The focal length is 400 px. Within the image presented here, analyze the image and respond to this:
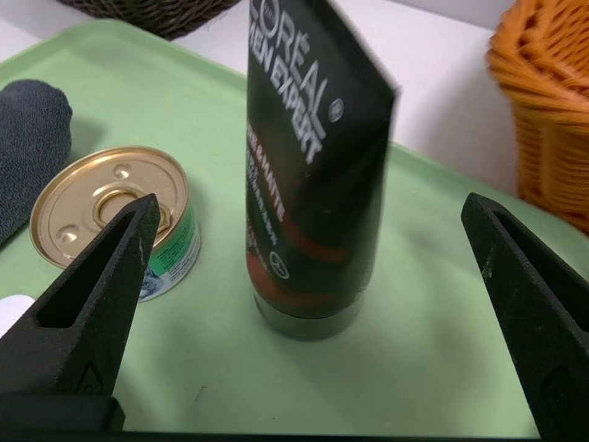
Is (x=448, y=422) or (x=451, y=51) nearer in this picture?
(x=448, y=422)

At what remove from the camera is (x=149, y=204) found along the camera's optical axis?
111mm

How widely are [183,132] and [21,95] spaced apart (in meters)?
0.087

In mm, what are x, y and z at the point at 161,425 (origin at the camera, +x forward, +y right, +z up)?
(147, -51, -78)

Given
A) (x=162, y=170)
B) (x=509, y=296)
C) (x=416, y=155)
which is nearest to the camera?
(x=509, y=296)

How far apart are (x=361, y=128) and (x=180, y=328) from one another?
0.439ft

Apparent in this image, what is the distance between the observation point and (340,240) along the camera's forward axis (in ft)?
0.316

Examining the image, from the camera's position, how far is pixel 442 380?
157 mm

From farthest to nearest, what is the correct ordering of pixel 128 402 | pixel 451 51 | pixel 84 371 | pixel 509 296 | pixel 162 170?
pixel 451 51 > pixel 162 170 > pixel 128 402 > pixel 509 296 > pixel 84 371

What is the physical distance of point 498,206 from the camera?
0.112m

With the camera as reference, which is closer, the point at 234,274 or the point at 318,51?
the point at 318,51

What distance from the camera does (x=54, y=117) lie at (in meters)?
0.196

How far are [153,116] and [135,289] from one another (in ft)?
0.618

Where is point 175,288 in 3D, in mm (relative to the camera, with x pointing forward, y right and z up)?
(182, -56, -31)

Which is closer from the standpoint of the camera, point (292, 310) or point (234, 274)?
point (292, 310)

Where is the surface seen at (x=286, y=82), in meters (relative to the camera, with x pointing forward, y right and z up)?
(0.085, -0.002, 0.029)

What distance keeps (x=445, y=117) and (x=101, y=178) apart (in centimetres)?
20.4

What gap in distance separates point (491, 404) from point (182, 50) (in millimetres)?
281

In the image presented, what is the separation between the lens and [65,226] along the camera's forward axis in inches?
6.31

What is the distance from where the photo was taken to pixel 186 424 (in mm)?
148

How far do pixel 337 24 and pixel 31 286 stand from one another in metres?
0.188

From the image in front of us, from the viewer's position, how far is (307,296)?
0.120 meters

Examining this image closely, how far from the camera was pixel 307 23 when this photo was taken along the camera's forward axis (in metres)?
0.075
